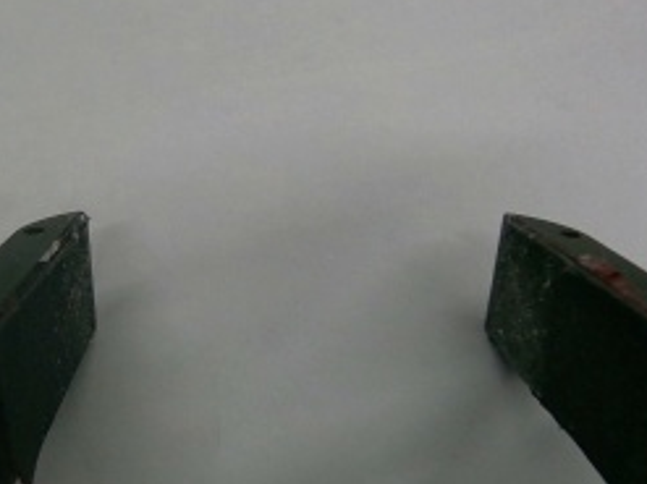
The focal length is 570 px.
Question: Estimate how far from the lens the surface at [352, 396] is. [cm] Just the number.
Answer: 11.0

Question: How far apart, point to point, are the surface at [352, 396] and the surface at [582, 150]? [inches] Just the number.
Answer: 3.1

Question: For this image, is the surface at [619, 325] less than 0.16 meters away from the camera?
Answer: Yes

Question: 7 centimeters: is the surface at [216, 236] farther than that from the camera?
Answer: Yes

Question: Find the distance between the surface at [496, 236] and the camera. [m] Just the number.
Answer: 0.127

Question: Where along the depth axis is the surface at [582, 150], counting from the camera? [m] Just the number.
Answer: 0.139

